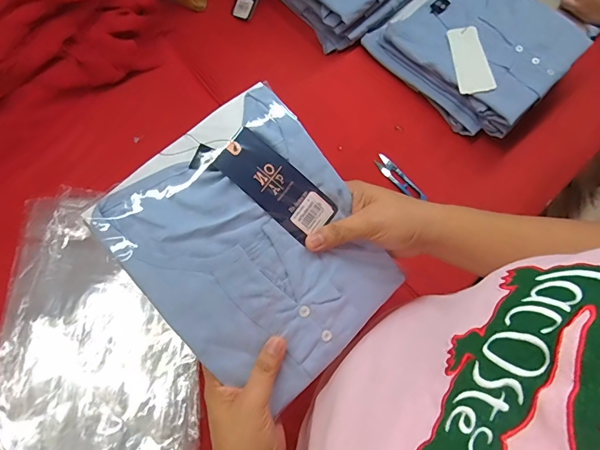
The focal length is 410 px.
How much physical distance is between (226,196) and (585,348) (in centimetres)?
27.8

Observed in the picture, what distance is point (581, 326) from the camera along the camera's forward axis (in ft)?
0.70

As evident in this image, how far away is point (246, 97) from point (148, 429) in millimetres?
439

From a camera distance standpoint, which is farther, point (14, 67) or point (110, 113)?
point (110, 113)

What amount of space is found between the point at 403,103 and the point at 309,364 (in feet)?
1.59

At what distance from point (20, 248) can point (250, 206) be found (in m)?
0.43

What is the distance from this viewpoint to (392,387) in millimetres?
295

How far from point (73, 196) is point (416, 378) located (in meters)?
0.55

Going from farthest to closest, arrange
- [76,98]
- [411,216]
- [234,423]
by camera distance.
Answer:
[76,98] > [411,216] > [234,423]

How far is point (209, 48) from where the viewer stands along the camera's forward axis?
0.71 m

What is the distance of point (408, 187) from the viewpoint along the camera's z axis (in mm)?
651

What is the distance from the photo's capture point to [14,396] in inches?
21.18

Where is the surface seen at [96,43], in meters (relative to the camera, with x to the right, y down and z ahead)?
(-0.304, -0.270, 0.613)

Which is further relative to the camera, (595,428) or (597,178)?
(597,178)

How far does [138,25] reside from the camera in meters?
0.62

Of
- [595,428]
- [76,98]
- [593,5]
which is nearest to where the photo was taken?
[595,428]

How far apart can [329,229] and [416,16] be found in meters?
0.49

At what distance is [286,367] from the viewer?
38.7 centimetres

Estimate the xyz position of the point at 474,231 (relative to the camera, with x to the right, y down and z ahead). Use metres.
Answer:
(0.168, 0.006, 0.396)

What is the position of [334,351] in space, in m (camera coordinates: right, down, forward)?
(0.033, 0.122, 0.397)

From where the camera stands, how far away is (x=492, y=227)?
399 millimetres

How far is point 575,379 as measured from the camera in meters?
0.20

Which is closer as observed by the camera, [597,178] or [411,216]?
[411,216]
